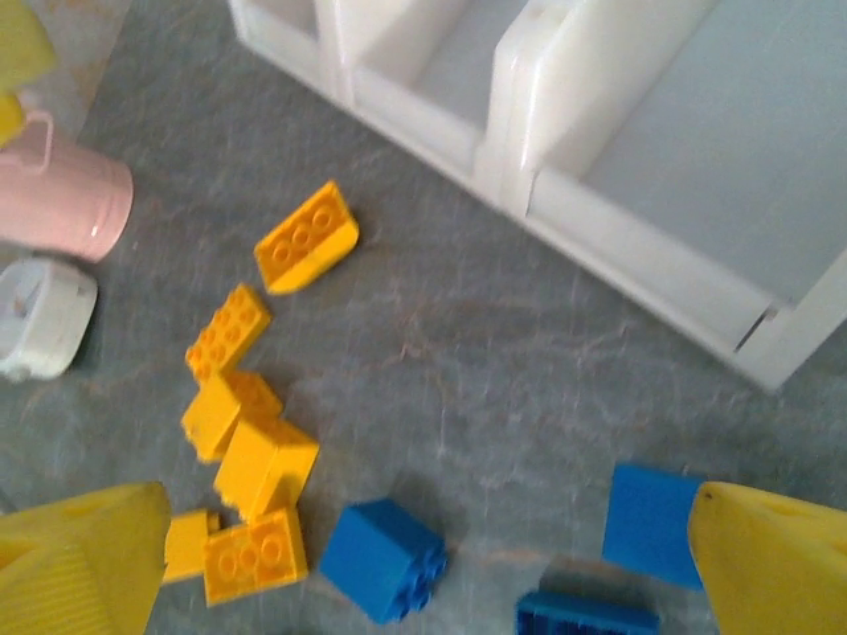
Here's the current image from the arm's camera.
[request] From the camera's angle, does the pink cup head right if it's pushed at the yellow lego at 319,234?
[reply] Yes
[request] To push the yellow brick at 189,529 off the farther of the photo's left and right edges, which side of it do I poke, right or left?
[reply] Left
[request] If the picture were rotated 270 degrees clockwise, would the yellow brick at 189,529 appear above or below the yellow lego at 319,234?
[reply] Below
[request] If the robot turned its wrist camera as little as possible so that the pink cup ended up dead centre, would it turn left or right?
[reply] Left
